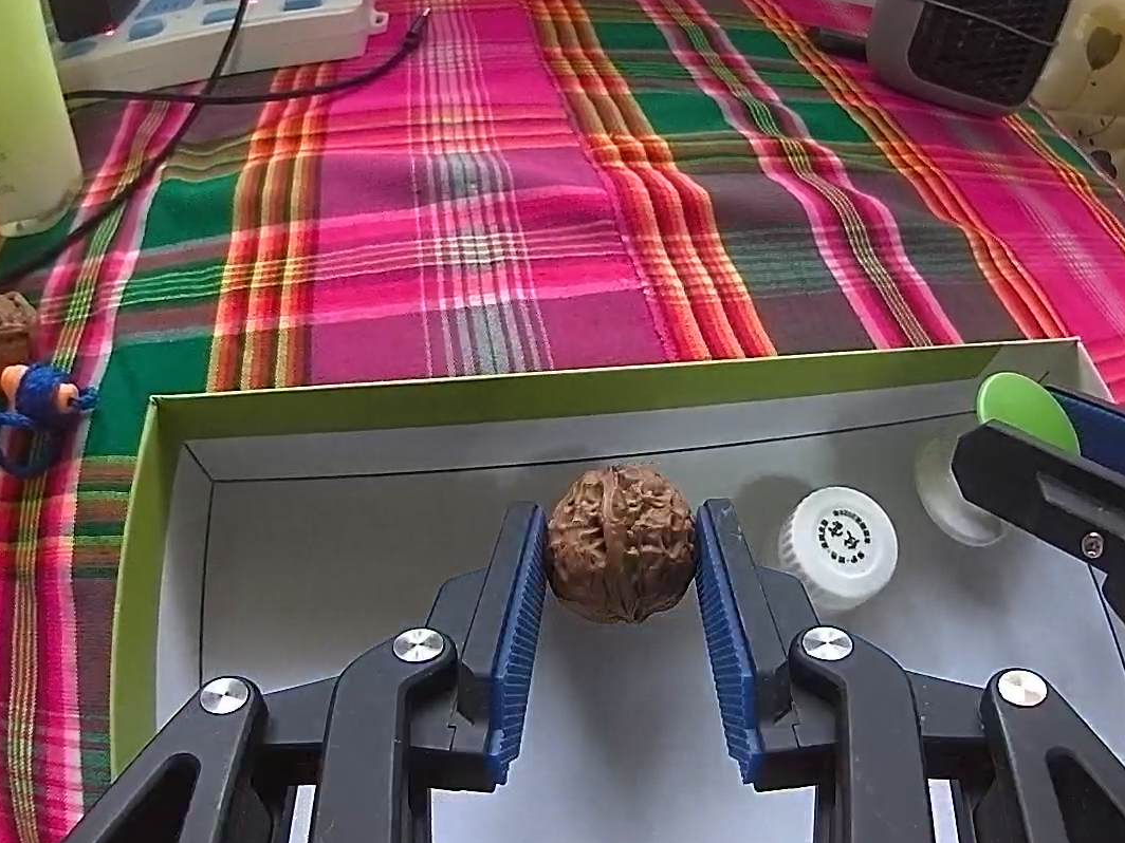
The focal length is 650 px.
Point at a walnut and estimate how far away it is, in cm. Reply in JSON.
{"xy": [621, 535], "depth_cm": 10.7}
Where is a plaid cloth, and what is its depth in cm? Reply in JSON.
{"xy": [604, 168], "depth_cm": 22.5}
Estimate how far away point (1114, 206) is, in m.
0.311
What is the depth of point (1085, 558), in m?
0.096
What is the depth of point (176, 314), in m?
0.158
